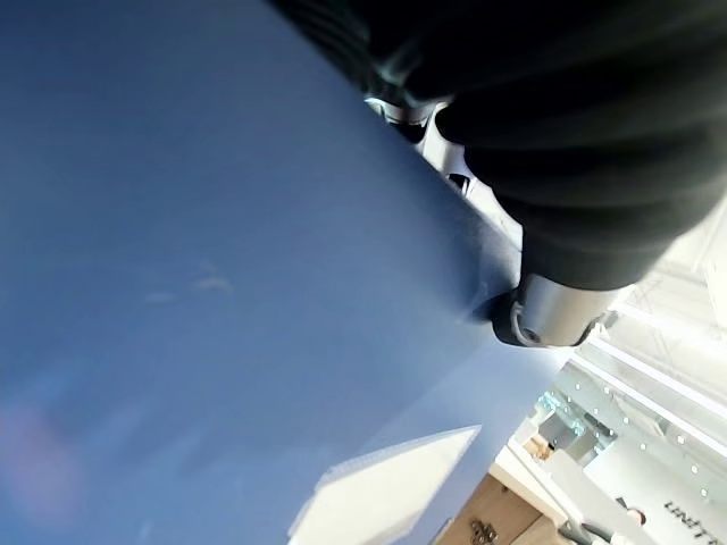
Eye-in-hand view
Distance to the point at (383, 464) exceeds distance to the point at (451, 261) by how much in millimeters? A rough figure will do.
23
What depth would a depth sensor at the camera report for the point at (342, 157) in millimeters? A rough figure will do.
71
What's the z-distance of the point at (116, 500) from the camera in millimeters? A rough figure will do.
72
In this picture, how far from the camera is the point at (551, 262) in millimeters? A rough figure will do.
80
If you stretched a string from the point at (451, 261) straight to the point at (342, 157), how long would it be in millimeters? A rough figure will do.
42
